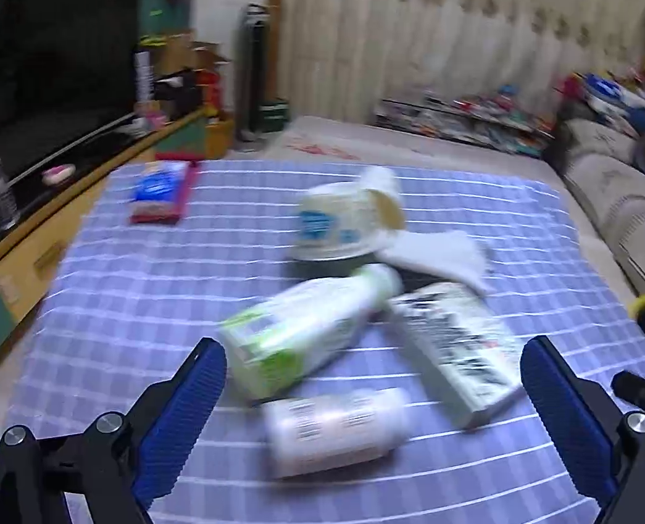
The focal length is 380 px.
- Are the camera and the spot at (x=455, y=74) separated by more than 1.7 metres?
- yes
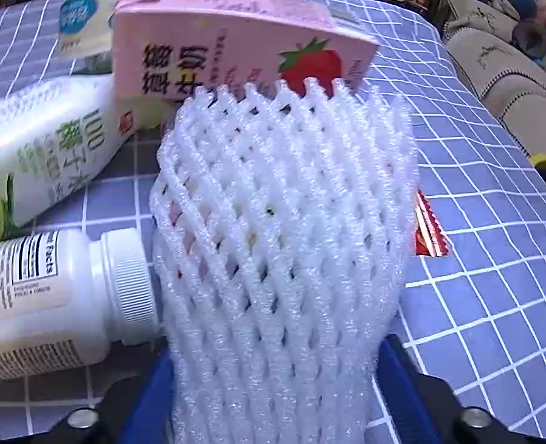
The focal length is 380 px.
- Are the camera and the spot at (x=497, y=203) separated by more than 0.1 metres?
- yes
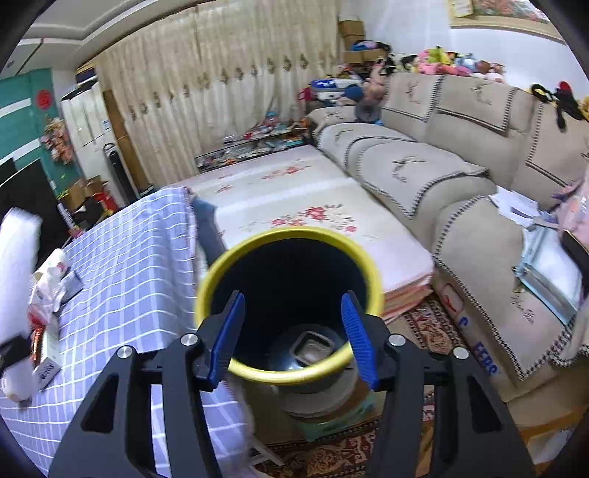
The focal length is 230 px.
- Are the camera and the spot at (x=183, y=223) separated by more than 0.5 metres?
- no
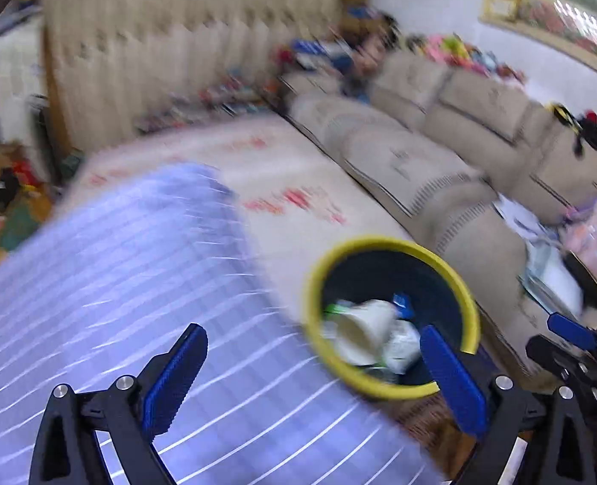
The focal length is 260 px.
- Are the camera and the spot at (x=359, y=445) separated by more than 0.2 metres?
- no
